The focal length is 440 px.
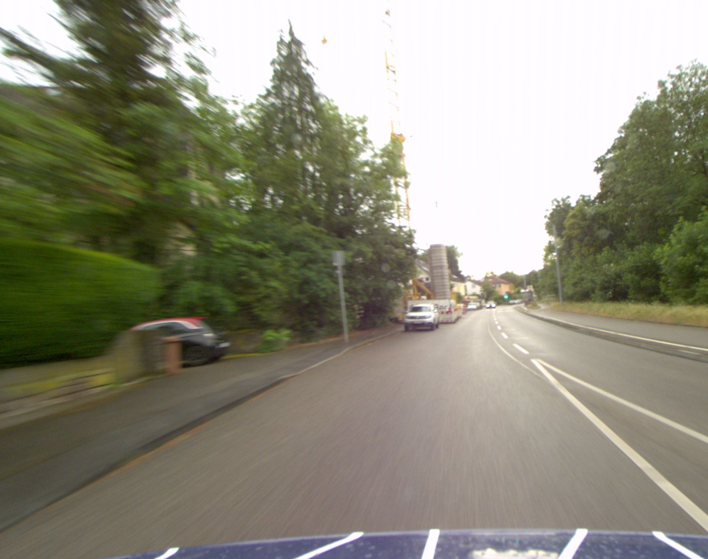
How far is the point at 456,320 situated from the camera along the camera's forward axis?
35.8m

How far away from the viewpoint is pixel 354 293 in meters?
25.1

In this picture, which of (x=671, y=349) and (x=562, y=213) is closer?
(x=671, y=349)

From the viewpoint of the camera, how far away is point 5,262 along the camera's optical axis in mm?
6801

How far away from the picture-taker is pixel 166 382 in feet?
35.6

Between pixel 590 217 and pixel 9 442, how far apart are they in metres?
44.7

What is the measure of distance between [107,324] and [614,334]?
50.0ft

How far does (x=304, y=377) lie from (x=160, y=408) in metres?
3.76

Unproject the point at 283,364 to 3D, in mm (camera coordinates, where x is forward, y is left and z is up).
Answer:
(13211, 1926, -2510)

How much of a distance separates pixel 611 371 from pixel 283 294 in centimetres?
1143

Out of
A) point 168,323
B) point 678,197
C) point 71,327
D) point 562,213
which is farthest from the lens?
point 562,213

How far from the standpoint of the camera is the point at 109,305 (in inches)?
340

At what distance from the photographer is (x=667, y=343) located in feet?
37.2

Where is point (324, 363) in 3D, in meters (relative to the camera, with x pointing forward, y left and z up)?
(13.36, 0.79, -2.53)

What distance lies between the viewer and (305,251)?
66.9 ft

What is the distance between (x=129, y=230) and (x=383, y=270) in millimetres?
16613

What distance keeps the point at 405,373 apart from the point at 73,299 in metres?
6.63

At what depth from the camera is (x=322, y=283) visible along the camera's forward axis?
18.6 m

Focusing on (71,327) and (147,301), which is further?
(147,301)

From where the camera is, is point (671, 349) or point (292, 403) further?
point (671, 349)

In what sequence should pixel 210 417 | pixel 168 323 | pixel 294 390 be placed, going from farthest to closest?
pixel 168 323
pixel 294 390
pixel 210 417

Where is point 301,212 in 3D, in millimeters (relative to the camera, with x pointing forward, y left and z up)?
(21102, 2186, 3011)

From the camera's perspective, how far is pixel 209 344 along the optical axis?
564 inches
